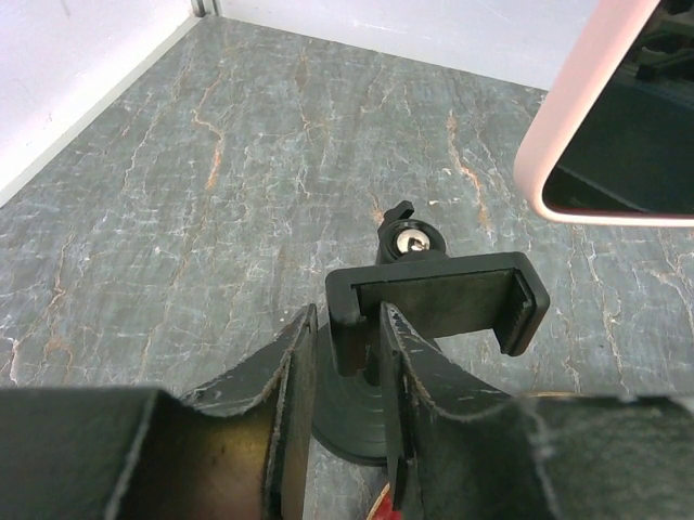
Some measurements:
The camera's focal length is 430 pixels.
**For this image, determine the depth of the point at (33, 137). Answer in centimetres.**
44.1 cm

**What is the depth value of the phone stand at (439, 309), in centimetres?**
15.3 cm

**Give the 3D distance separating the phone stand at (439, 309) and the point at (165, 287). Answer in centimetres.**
27.3 cm

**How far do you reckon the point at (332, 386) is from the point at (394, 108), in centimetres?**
33.5 cm

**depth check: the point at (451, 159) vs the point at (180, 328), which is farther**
the point at (451, 159)

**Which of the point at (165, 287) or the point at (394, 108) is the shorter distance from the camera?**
the point at (165, 287)

